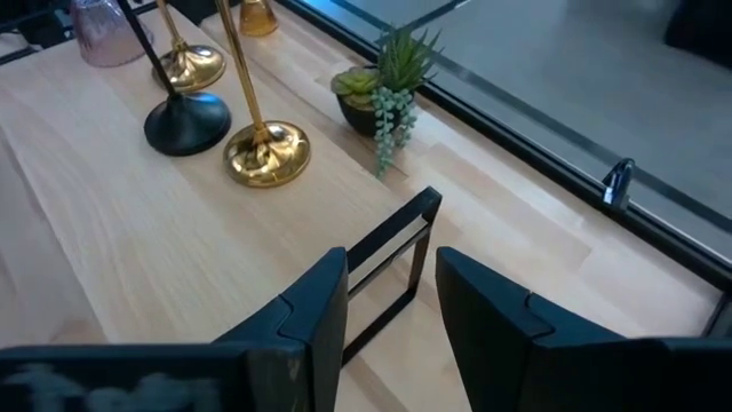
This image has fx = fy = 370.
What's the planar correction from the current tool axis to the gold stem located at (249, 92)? left: 8.9 cm, then up: 3.8 cm
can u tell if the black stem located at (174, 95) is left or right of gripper left
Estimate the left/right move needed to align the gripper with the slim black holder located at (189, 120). left: 14.9 cm
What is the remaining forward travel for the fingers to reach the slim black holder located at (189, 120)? 19.9 cm
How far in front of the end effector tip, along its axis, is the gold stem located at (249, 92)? 16.6 cm
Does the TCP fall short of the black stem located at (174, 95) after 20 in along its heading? no
